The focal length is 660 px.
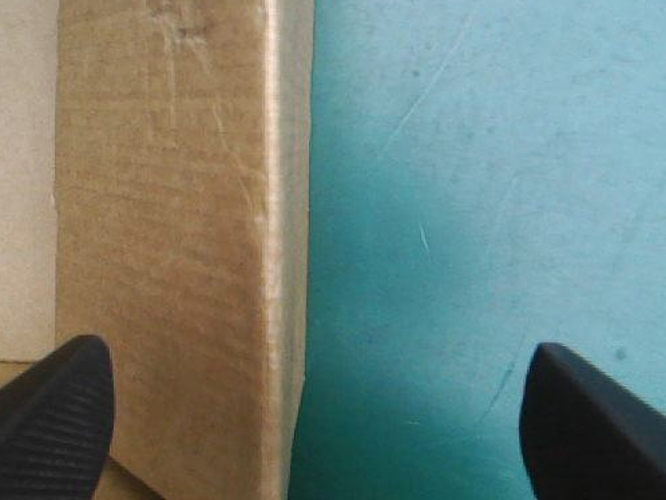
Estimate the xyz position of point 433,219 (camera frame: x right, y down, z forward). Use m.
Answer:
(0.035, -0.010, 0.227)

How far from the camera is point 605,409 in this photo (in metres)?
0.097

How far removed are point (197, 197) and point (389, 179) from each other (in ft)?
0.335

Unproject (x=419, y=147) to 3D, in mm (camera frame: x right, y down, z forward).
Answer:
(29, -35, 225)

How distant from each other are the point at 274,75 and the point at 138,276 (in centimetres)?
6.4

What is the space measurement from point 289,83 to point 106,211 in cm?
6.7

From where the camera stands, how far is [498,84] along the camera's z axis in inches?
8.69

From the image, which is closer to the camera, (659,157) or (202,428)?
(202,428)

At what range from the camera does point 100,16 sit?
161 millimetres

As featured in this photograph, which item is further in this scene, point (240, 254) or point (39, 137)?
point (39, 137)

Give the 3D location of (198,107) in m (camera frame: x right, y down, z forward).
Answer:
(-0.028, -0.029, 0.134)

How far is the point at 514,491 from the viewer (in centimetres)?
23.8

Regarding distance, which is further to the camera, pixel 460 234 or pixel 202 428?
pixel 460 234

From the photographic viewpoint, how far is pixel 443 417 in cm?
23.6

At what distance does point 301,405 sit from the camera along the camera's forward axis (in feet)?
0.782

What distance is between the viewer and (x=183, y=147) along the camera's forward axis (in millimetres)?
139

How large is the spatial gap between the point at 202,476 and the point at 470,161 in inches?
5.30

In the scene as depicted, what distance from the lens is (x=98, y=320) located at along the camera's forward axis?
0.568 ft

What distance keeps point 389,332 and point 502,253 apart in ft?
0.154

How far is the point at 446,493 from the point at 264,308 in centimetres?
14.5

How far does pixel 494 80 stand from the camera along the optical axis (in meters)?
0.221
